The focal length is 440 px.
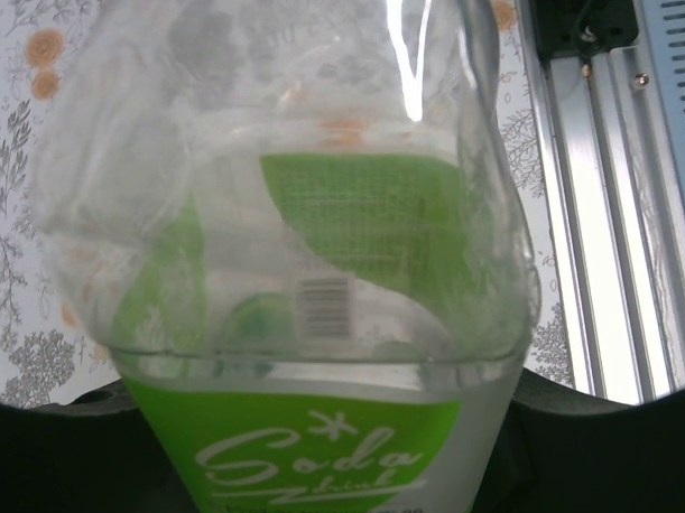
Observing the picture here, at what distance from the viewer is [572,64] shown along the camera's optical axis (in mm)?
340

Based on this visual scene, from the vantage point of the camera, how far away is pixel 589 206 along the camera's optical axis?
1.039 feet

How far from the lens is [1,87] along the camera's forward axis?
1.339ft

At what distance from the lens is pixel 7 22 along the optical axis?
0.423 meters

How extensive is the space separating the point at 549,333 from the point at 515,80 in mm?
195

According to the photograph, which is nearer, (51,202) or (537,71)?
(537,71)

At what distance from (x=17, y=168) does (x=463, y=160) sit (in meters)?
0.387

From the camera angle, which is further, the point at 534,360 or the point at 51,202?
the point at 51,202

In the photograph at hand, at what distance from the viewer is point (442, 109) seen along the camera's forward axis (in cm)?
33.5

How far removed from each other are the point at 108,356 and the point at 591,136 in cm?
40.6

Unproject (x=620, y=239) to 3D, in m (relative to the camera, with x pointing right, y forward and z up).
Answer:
(0.196, 0.310, 0.012)

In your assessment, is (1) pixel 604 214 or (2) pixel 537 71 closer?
(1) pixel 604 214

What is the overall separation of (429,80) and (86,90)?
29.6cm

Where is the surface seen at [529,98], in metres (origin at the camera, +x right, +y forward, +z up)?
(0.144, 0.339, 0.122)

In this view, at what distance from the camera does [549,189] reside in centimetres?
32.3

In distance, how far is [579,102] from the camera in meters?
0.334

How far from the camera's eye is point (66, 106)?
15.21 inches
